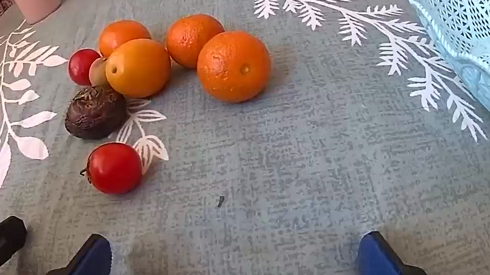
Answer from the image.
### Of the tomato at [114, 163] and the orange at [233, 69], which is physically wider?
orange

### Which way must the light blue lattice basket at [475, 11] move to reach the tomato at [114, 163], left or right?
left

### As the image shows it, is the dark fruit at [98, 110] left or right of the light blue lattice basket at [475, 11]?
left

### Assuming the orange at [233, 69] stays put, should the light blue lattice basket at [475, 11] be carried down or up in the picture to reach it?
down

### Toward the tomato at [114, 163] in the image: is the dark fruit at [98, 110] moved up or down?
down

